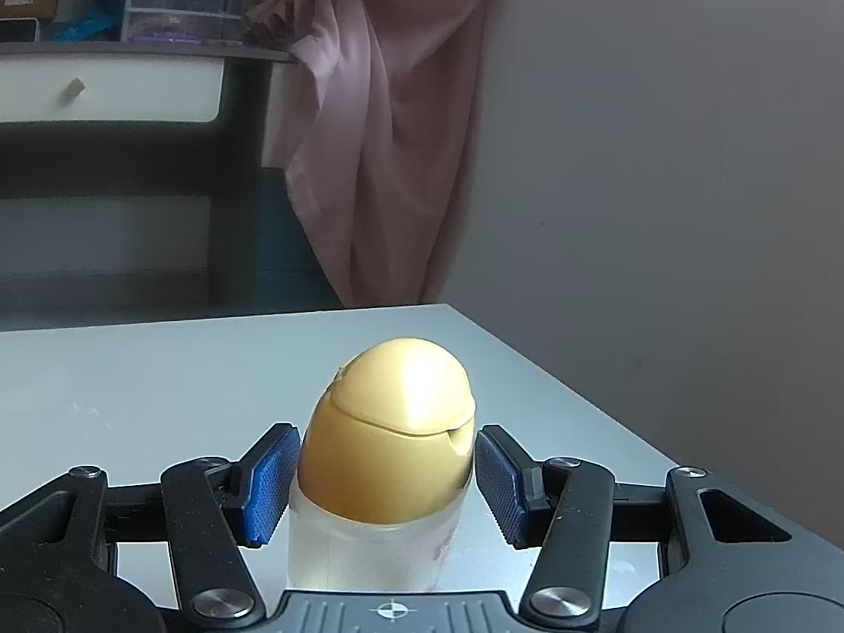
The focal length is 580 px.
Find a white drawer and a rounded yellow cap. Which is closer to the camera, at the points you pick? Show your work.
White drawer: pixel (68, 87), depth ~ 93.3 cm
Rounded yellow cap: pixel (386, 451), depth ~ 11.5 cm
Compare the depths: 11.5 < 93.3
Closer to the camera: rounded yellow cap
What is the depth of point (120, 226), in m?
1.579
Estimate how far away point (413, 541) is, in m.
0.119
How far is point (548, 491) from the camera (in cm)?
10.1
